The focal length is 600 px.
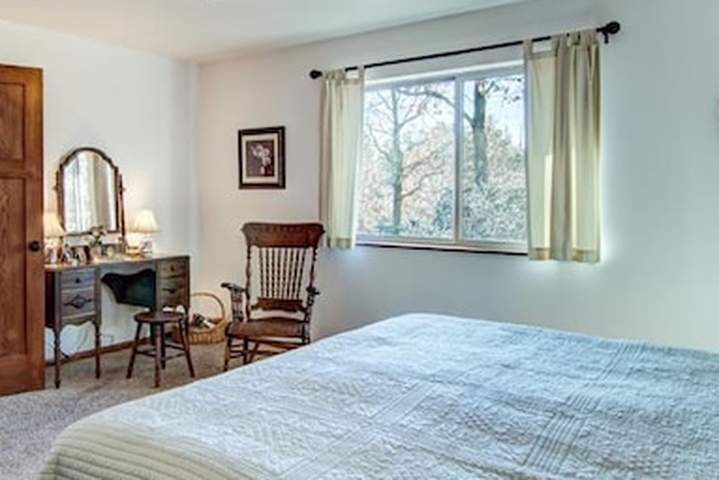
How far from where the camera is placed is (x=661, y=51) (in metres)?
3.45

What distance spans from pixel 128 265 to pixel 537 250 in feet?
9.09

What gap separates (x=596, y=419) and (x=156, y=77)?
441 cm

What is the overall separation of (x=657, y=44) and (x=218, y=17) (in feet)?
8.53

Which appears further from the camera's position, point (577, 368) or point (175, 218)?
point (175, 218)

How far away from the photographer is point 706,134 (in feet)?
11.1

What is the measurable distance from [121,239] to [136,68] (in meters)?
1.44

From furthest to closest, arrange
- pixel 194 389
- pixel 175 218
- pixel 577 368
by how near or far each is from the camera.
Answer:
pixel 175 218, pixel 577 368, pixel 194 389

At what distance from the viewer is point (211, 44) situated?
4545 mm

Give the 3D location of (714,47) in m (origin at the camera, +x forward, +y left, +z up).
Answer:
(3.34, -1.80, 1.00)

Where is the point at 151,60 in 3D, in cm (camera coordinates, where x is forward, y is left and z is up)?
(483, 179, 154)

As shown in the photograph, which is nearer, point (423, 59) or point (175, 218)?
point (423, 59)

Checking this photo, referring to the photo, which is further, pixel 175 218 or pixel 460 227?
pixel 175 218

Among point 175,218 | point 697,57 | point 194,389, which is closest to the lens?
point 194,389

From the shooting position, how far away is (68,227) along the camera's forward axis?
4220mm

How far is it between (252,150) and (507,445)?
3.89 meters

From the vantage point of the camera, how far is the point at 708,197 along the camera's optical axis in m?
3.40

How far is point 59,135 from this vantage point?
417 centimetres

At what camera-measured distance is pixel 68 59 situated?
13.8 ft

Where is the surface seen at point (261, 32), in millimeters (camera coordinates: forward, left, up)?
(4252, 725, 1527)

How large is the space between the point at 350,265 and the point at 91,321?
6.39 ft

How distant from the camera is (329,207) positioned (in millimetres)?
4452

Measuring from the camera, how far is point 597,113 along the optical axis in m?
3.55
